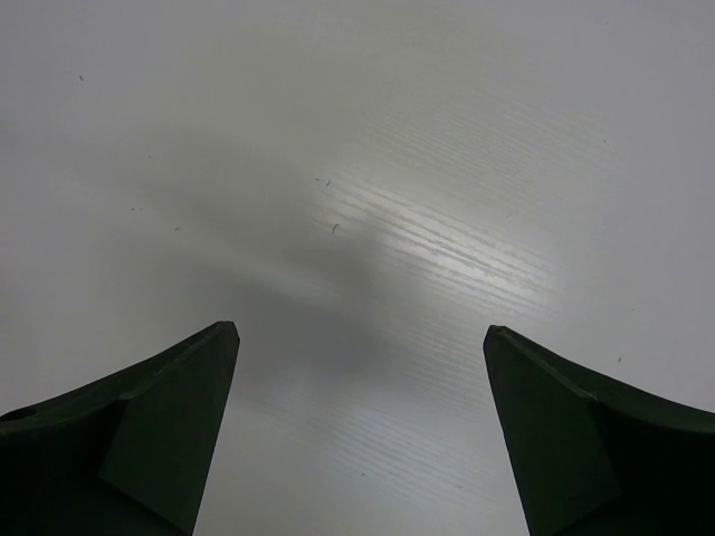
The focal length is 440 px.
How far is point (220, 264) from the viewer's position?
0.255 m

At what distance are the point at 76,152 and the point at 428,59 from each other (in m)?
0.208

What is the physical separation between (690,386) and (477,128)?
201 mm

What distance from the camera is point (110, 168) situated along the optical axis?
25.1 centimetres

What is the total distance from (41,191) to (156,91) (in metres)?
0.089

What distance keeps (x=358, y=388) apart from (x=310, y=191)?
0.389 ft

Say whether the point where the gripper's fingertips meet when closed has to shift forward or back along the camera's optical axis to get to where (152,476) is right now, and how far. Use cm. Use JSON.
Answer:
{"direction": "back", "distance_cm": 5.8}

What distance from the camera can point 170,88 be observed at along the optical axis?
0.814ft

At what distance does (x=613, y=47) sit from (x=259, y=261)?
0.777ft

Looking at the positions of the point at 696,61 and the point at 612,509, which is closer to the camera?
the point at 612,509

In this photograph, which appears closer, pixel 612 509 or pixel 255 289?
pixel 612 509

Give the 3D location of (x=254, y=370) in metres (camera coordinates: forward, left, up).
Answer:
(0.260, 0.066, -0.057)

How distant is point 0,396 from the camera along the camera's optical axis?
26.0 cm

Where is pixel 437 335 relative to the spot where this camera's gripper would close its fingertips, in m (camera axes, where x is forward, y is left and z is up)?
(0.110, -0.045, -0.015)

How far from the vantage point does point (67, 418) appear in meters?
0.070

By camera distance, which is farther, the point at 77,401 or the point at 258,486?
the point at 258,486

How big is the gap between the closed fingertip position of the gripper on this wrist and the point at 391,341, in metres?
0.113

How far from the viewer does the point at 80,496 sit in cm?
6.8

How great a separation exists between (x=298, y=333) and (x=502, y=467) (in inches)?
5.82

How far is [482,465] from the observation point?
265 mm

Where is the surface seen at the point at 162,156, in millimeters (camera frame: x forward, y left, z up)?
(251, 117, 67)

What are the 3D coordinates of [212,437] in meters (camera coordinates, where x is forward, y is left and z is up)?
(0.127, 0.044, -0.047)

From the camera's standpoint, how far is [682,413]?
0.247ft

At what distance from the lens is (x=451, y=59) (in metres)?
0.248

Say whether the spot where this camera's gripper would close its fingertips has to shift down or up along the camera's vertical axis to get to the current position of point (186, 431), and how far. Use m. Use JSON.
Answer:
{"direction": "down", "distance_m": 0.017}
